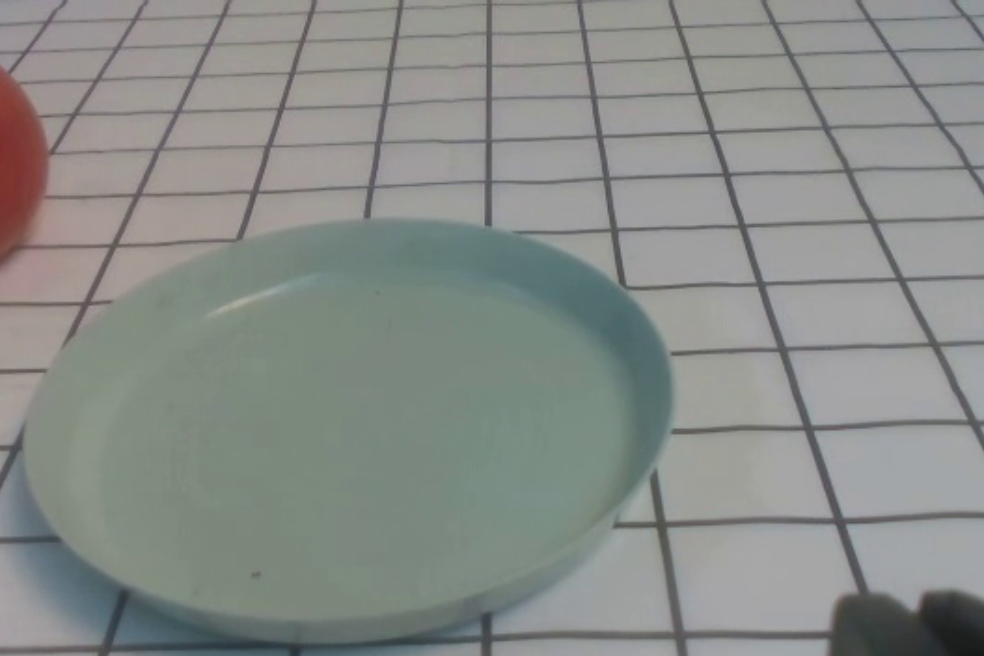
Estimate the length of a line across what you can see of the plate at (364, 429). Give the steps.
Real span ≈ 18.6 cm
Edge pixels: (27, 460), (671, 404)
Span in pixels = √((671 − 27)² + (460 − 404)²) = 646 px
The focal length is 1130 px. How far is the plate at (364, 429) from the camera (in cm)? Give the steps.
Depth = focal length × real span / span in pixels = 1130 × 18.6 / 646 = 32.5 cm
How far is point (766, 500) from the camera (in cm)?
32.5
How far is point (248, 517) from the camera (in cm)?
32.3
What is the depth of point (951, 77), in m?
0.547
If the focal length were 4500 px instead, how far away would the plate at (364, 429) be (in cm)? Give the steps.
Depth = focal length × real span / span in pixels = 4500 × 18.6 / 646 = 129.6 cm
